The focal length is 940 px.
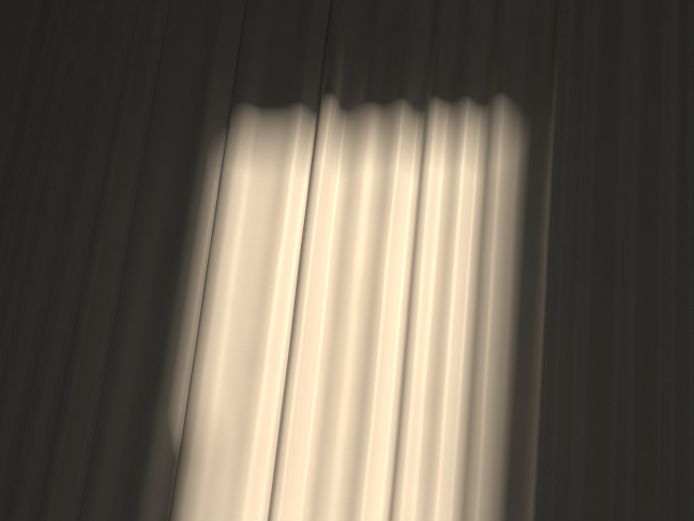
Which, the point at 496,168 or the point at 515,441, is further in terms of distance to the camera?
the point at 496,168

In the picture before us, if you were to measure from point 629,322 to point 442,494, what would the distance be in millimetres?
1322

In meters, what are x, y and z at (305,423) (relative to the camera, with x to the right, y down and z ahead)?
(-0.23, 0.90, 5.12)

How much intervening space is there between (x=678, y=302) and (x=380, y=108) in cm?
210

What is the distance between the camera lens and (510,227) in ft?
17.3

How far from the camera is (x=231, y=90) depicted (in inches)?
243

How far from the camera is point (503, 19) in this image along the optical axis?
5731 mm

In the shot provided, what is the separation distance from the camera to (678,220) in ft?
16.4

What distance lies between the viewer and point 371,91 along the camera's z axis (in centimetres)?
581

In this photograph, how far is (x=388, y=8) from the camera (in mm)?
6025

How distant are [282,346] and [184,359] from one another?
600mm

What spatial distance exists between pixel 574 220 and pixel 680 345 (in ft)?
2.98

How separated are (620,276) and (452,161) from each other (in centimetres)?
119

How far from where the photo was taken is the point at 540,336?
488cm

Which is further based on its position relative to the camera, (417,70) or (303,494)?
(417,70)

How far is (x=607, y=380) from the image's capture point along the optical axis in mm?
4719

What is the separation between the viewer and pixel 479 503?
464cm

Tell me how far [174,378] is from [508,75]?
2.60 meters

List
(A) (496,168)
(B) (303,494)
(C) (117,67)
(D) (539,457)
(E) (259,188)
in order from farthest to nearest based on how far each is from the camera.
(C) (117,67)
(E) (259,188)
(A) (496,168)
(B) (303,494)
(D) (539,457)

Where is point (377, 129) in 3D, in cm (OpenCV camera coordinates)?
(18, -76, 572)

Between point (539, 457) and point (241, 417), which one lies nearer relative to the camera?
point (539, 457)

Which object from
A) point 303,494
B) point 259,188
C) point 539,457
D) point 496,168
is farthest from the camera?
point 259,188

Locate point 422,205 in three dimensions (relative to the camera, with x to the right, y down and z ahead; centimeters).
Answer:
(43, -30, 540)
